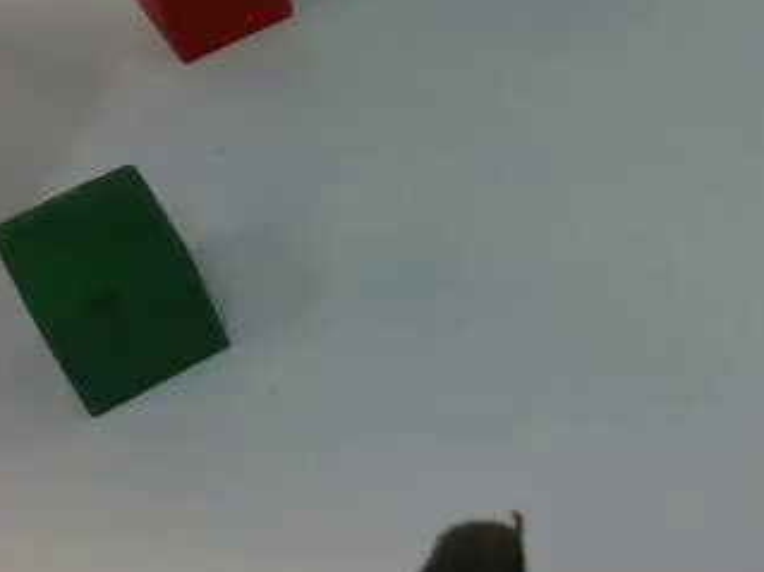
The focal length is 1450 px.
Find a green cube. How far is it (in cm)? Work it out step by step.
Pixel: (106, 278)
Endpoints: (62, 194), (161, 382)
Span in pixels = √((161 - 62)² + (382 - 194)²) = 212 px
True span ≈ 6.8 cm
Distance = focal length × true span / span in pixels = 1450 × 6.8 / 212 = 46.5 cm
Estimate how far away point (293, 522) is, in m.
0.442
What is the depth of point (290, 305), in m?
0.496
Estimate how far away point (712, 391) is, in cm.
46.4
